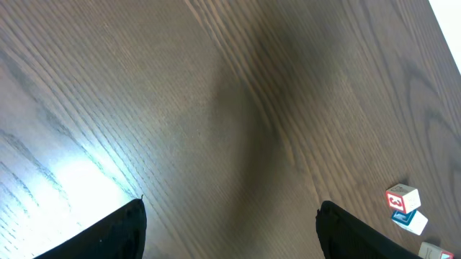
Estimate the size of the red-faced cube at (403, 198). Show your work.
True size ≈ 4.6 cm
Edges: (399, 183), (407, 213)
Apparent size = √((407 − 399)² + (213 − 183)²) = 31 px
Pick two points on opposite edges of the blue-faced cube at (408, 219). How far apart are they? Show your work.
True size ≈ 3.2 cm
Edges: (404, 229), (413, 210)
Apparent size = √((413 − 404)² + (229 − 210)²) = 21 px
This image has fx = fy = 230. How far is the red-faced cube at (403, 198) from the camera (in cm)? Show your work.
Depth = focal length × true size / apparent size = 230 × 4.6 / 31 = 34.1 cm
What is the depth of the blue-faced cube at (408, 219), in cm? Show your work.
Depth = focal length × true size / apparent size = 230 × 3.2 / 21 = 35.0 cm
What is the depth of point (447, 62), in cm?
40.2
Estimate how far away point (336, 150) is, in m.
0.346
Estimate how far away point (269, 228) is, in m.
0.321
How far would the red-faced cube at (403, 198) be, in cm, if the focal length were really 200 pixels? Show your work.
Depth = focal length × true size / apparent size = 200 × 4.6 / 31 = 29.7 cm
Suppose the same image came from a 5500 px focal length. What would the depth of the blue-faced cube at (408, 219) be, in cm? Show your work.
Depth = focal length × true size / apparent size = 5500 × 3.2 / 21 = 838.1 cm
